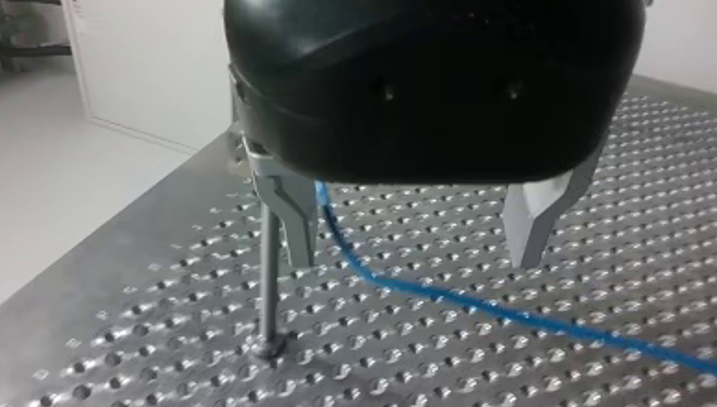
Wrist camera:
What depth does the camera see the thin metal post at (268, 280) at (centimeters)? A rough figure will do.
26 cm
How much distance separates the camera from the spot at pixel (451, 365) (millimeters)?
292 mm
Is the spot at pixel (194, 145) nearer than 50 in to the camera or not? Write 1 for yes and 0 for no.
0
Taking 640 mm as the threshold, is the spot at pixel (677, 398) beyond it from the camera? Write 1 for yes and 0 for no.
0
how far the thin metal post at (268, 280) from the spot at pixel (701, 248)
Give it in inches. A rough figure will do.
12 in
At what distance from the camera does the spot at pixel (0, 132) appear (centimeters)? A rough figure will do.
162 cm
